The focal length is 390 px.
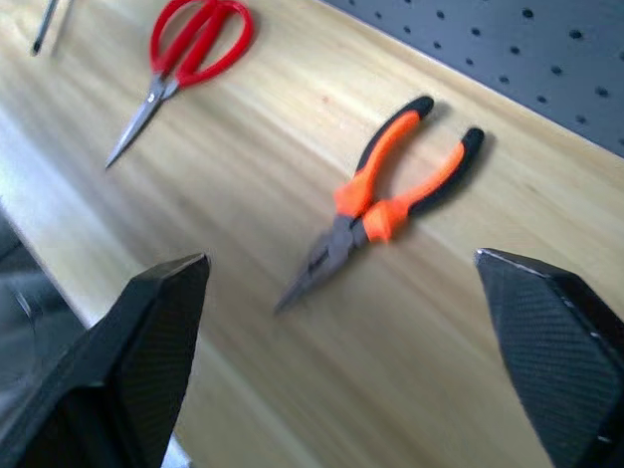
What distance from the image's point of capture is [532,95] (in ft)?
0.750

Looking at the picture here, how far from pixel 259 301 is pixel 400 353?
87 mm

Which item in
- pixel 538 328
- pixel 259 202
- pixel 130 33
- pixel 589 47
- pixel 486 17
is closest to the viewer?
pixel 538 328

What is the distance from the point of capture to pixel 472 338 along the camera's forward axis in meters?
0.208

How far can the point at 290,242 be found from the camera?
24.5cm

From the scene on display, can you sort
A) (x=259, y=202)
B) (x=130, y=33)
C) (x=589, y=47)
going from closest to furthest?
(x=589, y=47)
(x=259, y=202)
(x=130, y=33)

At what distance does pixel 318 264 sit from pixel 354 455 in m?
0.103

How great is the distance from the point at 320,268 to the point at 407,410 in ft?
0.290

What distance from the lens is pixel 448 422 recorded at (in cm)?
20.0

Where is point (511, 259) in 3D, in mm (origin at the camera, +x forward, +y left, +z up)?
(88, -45, -6)

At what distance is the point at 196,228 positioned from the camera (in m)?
0.262

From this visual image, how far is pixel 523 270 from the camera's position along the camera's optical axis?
81 millimetres

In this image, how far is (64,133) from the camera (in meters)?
0.313

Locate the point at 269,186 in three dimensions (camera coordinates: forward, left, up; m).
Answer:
(0.259, 0.028, 0.031)

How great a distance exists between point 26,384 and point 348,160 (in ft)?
1.228

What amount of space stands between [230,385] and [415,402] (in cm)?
10.5

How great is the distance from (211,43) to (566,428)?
32.9 centimetres

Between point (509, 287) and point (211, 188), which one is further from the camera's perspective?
point (211, 188)

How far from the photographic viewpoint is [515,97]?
238 millimetres

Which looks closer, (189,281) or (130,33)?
(189,281)

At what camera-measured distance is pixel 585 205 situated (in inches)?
8.45

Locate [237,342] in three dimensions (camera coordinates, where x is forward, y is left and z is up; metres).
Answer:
(0.235, 0.045, -0.065)

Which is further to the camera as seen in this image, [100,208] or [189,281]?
[100,208]
